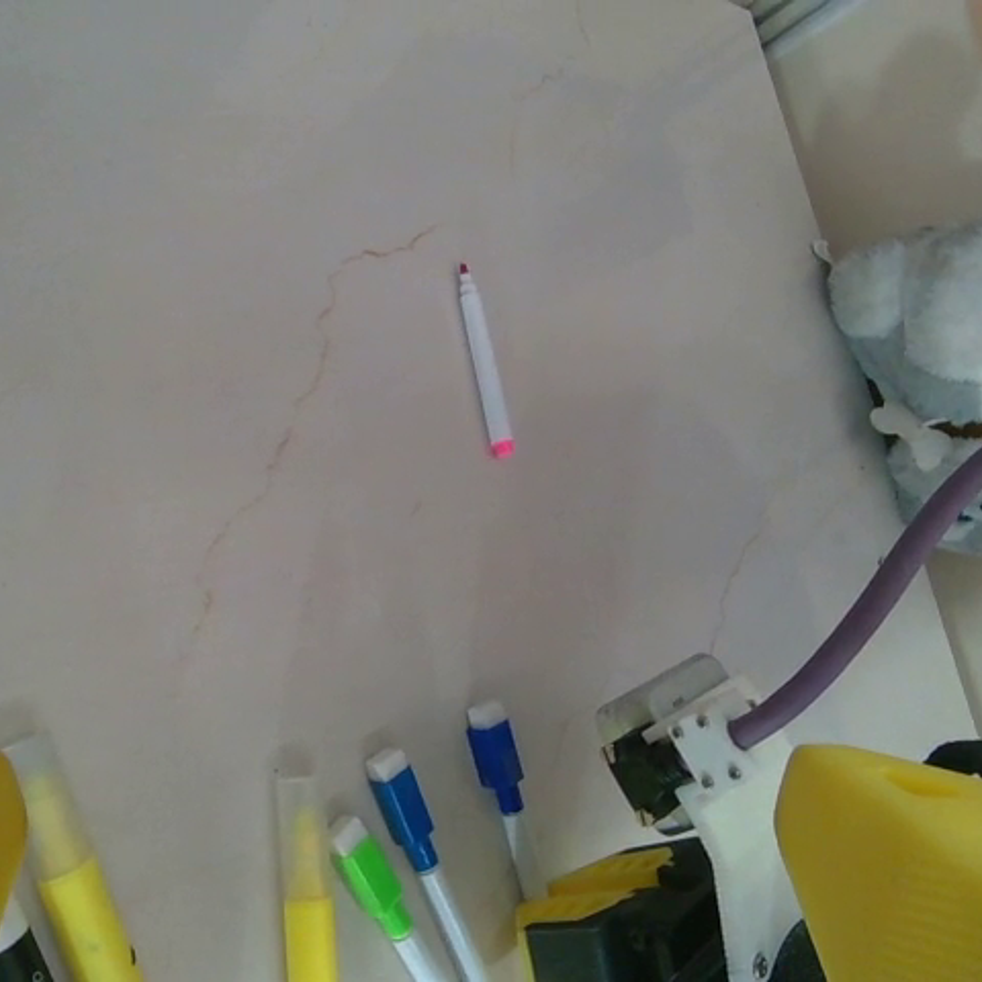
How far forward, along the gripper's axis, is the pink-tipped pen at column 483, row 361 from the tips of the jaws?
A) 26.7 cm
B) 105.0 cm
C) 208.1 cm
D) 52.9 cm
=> A
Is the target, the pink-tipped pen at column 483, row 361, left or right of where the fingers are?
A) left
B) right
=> B
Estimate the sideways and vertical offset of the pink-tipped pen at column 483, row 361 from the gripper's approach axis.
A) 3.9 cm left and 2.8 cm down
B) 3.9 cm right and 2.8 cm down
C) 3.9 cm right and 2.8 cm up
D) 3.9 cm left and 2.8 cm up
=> B
